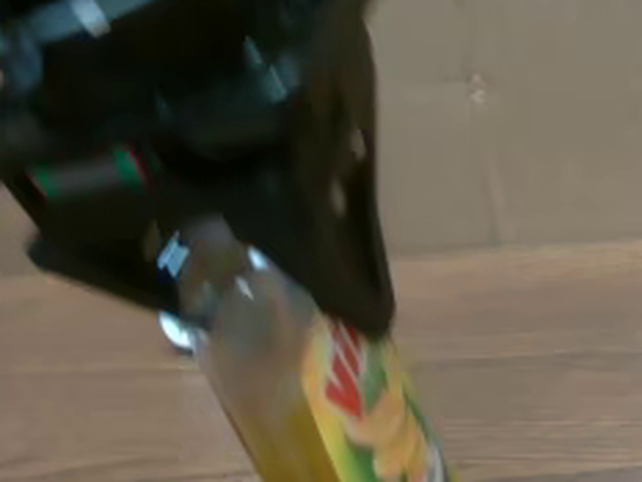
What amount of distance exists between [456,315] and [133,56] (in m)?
0.40

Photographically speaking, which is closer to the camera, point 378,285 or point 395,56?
point 378,285

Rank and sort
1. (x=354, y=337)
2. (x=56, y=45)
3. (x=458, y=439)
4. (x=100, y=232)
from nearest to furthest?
(x=56, y=45) < (x=100, y=232) < (x=354, y=337) < (x=458, y=439)

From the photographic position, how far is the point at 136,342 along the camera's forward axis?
24.95 inches

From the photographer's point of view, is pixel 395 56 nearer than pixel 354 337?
No

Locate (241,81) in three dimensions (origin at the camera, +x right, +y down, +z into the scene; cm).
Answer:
(-1.6, -3.3, 19.1)

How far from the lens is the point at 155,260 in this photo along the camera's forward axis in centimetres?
24.1

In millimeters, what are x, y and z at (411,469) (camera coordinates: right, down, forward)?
(28, 68, 262)

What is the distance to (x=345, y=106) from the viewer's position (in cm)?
21.0

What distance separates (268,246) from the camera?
210 mm

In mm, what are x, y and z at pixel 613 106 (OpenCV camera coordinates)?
(192, -89, 572)

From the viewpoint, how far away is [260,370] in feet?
0.80

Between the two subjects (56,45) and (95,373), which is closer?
(56,45)

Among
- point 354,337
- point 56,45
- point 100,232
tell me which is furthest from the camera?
point 354,337

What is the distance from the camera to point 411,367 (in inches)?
20.04

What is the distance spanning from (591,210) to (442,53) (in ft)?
0.49

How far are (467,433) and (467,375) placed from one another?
2.19 inches

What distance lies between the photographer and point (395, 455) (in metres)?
0.26

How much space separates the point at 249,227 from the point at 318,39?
1.75 inches

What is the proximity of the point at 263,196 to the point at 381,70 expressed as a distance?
1.457 ft

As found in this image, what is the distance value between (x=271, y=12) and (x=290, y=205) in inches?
1.75

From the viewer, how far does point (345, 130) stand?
210 mm

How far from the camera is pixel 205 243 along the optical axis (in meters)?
0.24
